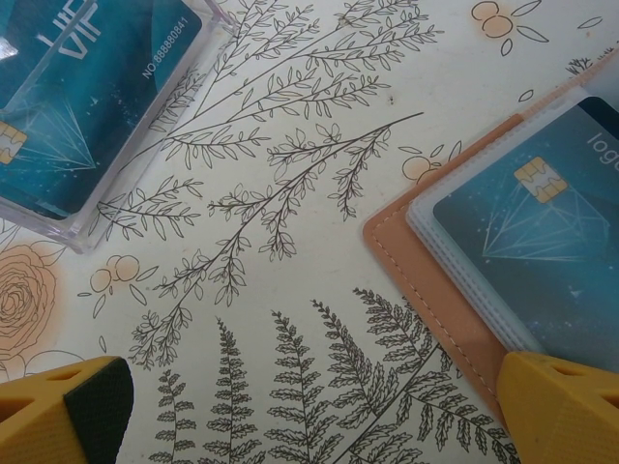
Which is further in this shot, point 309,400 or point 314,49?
point 314,49

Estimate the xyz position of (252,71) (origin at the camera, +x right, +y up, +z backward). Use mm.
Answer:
(-20, 61, -144)

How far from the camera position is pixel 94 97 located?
12.6 centimetres

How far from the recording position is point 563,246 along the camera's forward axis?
0.095m

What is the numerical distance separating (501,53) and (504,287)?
8.0 cm

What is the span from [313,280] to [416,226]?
3.4cm

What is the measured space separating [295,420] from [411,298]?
47 mm

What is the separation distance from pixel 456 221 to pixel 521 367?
0.039 m

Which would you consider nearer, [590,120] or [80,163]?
[590,120]

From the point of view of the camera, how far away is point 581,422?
0.067m

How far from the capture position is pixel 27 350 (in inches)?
5.10

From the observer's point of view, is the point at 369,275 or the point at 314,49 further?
the point at 314,49

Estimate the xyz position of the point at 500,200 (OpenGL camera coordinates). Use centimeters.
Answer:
(5.2, 0.9, -10.2)

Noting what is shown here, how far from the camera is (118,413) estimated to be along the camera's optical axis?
0.090m

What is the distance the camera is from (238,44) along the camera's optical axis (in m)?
0.149

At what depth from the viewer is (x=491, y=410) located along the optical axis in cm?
9.6

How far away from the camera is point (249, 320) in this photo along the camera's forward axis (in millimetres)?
117

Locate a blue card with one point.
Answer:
(87, 97)
